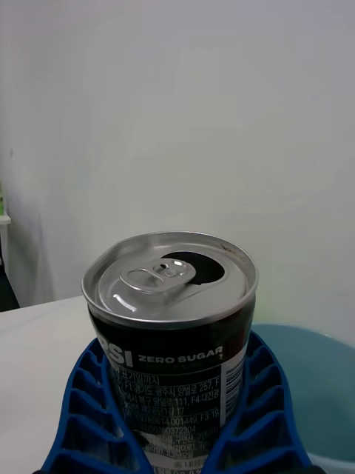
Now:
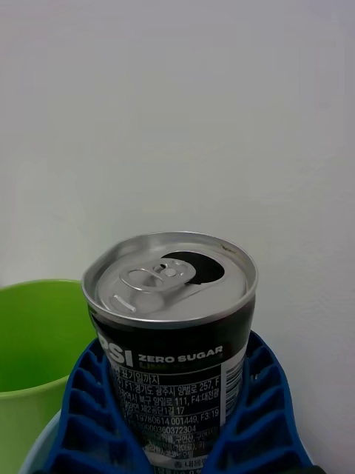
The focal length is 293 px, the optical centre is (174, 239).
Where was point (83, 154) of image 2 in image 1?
[201, 182]
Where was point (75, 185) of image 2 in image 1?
[192, 205]
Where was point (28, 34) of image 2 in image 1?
[164, 102]
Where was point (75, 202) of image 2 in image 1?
[190, 218]
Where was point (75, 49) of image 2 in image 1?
[203, 111]
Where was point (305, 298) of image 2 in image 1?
out of view
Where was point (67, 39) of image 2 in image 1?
[197, 105]
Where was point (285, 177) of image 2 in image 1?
out of view
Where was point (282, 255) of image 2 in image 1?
out of view
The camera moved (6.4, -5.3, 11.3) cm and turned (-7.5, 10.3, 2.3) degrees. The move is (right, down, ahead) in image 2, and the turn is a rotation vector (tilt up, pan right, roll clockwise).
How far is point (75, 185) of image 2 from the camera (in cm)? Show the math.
Same point in image 1: (192, 205)
Lens distortion: small
With the camera's turn undone = (192, 205) rotated by (7.5, -10.3, -2.3) degrees = (137, 165)
Disparity in x = 137 − 75 = 62 px
Pixels from centre = 137 − 174 = -37 px
Depth = (focal length × move right − pixels from centre × move ahead) / disparity = (293 × 6.4 − (-37) × 11.3) / 62 = (1875.2 − (-418.1)) / 62 = 2293.3 / 62 = 37.0 cm
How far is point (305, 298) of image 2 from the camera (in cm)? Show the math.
Same point in image 1: out of view, so can't triangulate
Depth by eye ≈ 24.2 cm
